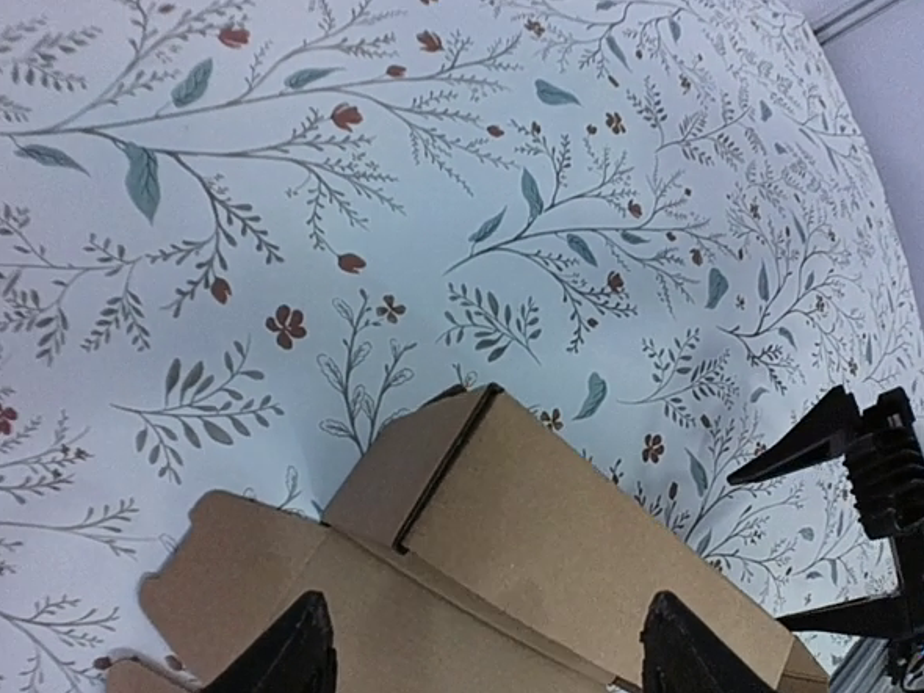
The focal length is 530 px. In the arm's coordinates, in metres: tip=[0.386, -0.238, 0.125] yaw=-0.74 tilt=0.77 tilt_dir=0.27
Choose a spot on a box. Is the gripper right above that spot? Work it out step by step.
Box: pixel (489, 576)
Going straight down, the gripper lands at: (349, 533)
Gap right in the picture ≈ 0.016 m
Gap up in the picture ≈ 0.002 m
Picture right, in the arm's axes = (cos(yaw), sin(yaw)) = (cos(-0.74), sin(-0.74)) = (0.738, -0.674)
Picture up, in the arm's axes = (-sin(yaw), cos(yaw)) = (0.674, 0.738)
Move = gap right × picture right + gap up × picture up = 0.016 × (0.738, -0.674) + 0.002 × (0.674, 0.738) = (0.013, -0.009) m
Goal = tip + move = (0.386, -0.238) + (0.013, -0.009) = (0.399, -0.247) m
Length of the move = √(0.013² + (-0.009)²) = 0.016 m
Lined up (within 0.02 m)? 0.016 < 0.02, so yes
